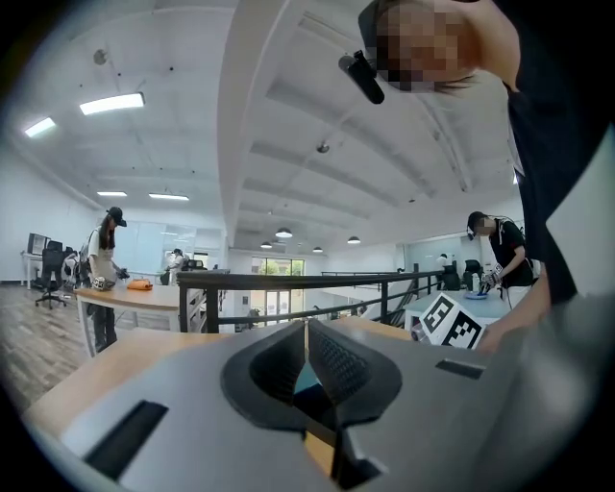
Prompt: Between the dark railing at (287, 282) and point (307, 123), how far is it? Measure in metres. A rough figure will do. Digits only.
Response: 2.9

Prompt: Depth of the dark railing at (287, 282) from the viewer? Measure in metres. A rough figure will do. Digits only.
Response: 0.9

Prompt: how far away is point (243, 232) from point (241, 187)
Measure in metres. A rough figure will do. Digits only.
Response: 2.6

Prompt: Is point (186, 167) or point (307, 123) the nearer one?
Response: point (307, 123)

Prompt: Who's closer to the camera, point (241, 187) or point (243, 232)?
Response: point (241, 187)

